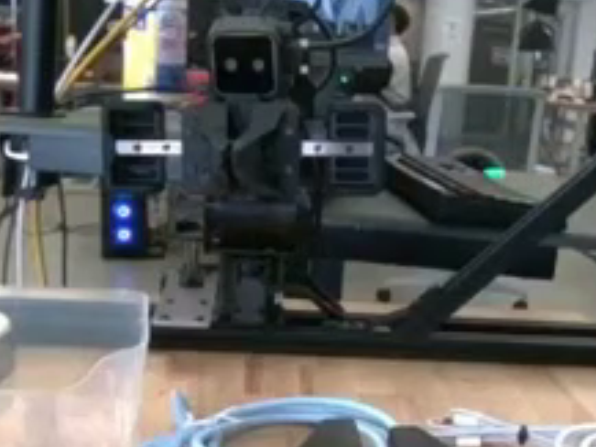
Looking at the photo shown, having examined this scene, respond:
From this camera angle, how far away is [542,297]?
71.5 centimetres

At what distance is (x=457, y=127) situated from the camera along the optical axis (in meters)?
3.55

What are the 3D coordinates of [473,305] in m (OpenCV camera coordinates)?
(0.135, 0.064, 0.685)

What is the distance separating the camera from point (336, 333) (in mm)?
600

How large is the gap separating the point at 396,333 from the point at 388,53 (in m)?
0.19

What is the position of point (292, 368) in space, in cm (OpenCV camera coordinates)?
(-0.4, 9.1, 54.9)

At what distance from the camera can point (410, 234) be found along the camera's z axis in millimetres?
773

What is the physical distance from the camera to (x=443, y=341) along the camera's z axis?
0.60 meters

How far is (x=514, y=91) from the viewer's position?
3.50m

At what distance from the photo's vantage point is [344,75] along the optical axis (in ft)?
1.92

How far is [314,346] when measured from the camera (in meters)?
0.59

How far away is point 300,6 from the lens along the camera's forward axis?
567 mm

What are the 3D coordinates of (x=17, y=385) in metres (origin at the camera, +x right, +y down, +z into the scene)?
(-0.164, 0.095, 0.511)
